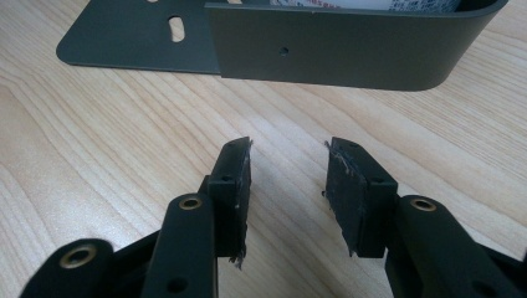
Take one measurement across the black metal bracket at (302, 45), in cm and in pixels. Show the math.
Real size: about 21.4 cm
Edge pixels: (59, 45), (469, 45)
Size in pixels = 469 - 59 = 410 px
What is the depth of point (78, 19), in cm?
17.0
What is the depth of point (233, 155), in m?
0.082
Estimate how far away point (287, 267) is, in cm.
9.7
